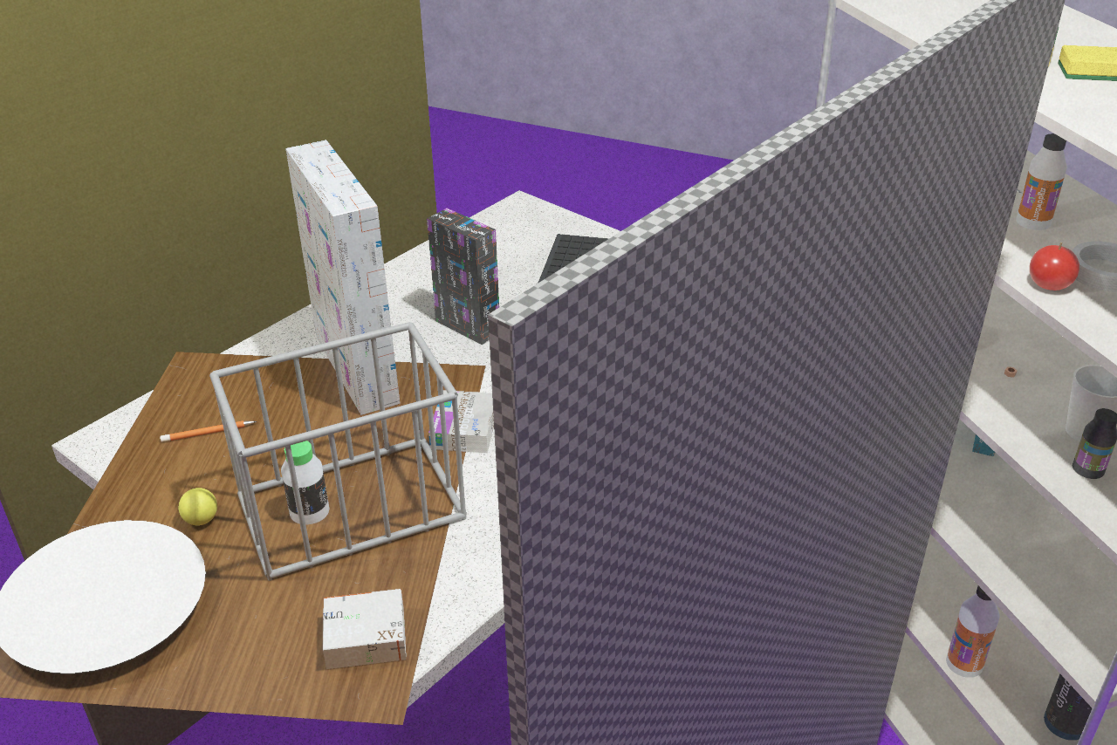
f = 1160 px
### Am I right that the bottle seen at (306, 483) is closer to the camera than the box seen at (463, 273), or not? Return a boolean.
True

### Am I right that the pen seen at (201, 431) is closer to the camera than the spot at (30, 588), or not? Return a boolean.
False

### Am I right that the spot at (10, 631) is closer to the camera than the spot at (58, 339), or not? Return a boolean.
True

